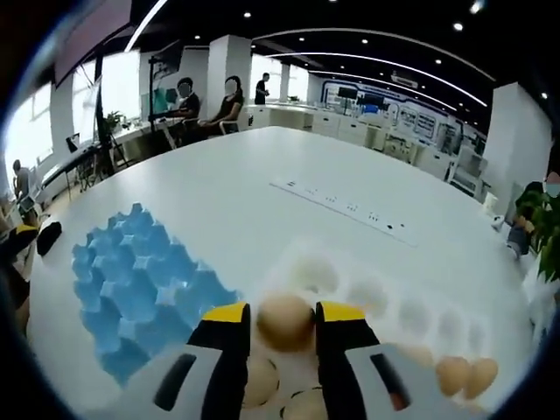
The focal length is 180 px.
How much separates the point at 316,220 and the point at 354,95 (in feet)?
19.813

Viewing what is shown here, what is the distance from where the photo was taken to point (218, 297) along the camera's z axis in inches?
5.65

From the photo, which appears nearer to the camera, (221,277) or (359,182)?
(221,277)

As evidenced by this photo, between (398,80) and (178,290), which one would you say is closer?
(178,290)

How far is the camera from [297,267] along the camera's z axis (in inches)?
6.54

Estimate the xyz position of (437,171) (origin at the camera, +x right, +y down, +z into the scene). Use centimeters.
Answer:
(200.4, -58.7, 171.2)

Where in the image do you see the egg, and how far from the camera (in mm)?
(284, 320), 106 mm

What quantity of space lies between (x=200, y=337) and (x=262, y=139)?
2.398 ft

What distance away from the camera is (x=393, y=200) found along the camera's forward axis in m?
0.366

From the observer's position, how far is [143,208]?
268 millimetres

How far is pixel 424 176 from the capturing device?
0.599 meters

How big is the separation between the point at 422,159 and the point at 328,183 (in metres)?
2.345

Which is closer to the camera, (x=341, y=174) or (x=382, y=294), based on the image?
(x=382, y=294)

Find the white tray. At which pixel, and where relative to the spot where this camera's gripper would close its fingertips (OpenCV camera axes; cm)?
[411, 319], offset (10.5, 3.8, -1.0)

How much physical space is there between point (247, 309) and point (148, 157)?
2.619 metres

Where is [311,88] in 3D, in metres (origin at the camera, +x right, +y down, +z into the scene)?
(1.082, -4.827, 5.661)

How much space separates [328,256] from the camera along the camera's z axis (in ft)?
0.587

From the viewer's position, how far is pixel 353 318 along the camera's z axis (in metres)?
0.081

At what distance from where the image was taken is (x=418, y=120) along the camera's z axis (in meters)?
4.625
